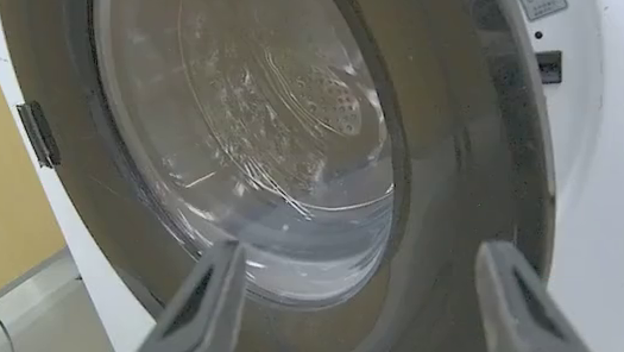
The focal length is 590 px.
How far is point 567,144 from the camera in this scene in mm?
406

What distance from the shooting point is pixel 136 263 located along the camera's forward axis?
0.569 m

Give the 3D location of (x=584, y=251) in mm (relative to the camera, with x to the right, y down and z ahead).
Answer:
(200, 55, 413)

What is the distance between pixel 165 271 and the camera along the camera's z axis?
0.550 meters

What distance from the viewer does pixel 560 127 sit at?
1.326 ft

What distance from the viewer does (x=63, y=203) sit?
63.6 cm

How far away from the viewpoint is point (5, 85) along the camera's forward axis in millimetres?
595

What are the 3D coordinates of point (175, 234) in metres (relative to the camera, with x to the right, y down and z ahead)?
(-0.125, 0.055, 0.545)

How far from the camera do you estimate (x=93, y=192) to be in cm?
56.0

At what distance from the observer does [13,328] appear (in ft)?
3.928

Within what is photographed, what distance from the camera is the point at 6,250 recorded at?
119.8cm

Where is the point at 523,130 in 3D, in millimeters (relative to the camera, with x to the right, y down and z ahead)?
(87, -19, 236)
